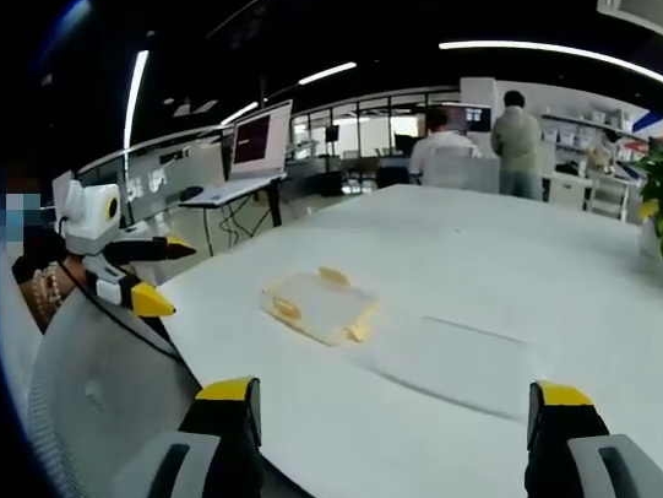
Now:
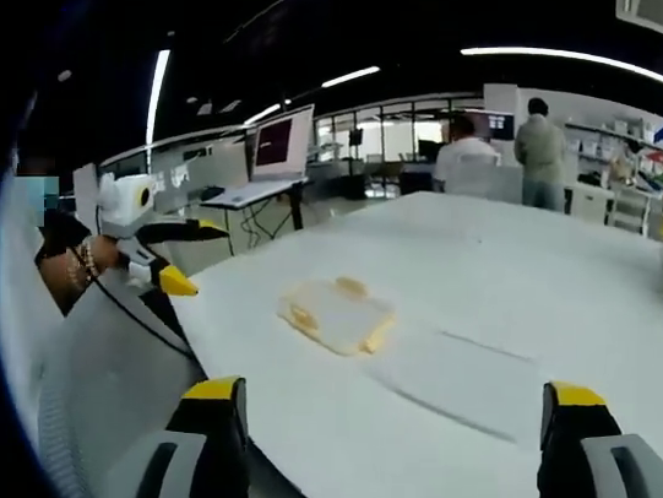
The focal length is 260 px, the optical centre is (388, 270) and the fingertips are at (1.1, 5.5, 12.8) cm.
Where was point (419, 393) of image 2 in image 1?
[410, 377]
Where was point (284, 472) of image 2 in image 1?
[282, 470]
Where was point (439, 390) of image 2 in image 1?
[429, 374]
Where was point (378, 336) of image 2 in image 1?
[363, 324]
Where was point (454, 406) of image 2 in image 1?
[445, 389]
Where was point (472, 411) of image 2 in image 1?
[464, 392]
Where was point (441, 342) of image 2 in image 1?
[428, 328]
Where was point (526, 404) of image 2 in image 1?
[516, 382]
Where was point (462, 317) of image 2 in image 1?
[446, 302]
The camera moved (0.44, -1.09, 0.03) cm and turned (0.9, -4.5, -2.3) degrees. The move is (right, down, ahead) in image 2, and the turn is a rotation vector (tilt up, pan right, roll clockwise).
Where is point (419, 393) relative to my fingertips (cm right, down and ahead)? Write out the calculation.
In image 1: (410, 377)
Lens distortion: small
With the camera's turn undone = (410, 377) rotated by (-0.9, 4.5, 2.3) degrees = (426, 384)
Parallax in y = 384 - 393 = -9 px, too small to triangulate
Depth by eye ≈ 24.0 cm
Right of the camera ≈ 3.1 cm
Down from the camera ≈ 12.3 cm
Offset = (right, down, depth) - fingertips = (3.1, 12.3, 24.0) - (1.1, 5.5, 12.8) = (2.0, 6.8, 11.2) cm
Would the fingertips close on that exact spot? no
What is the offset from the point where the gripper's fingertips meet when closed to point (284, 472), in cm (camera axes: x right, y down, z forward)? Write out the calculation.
In image 1: (282, 470)
Lens distortion: too large to triangulate
Depth by eye ≈ 15.5 cm
Right of the camera ≈ -8.7 cm
Down from the camera ≈ 16.9 cm
Offset = (right, down, depth) - fingertips = (-8.7, 16.9, 15.5) - (1.1, 5.5, 12.8) = (-9.8, 11.4, 2.7) cm
Would the fingertips close on that exact spot? no
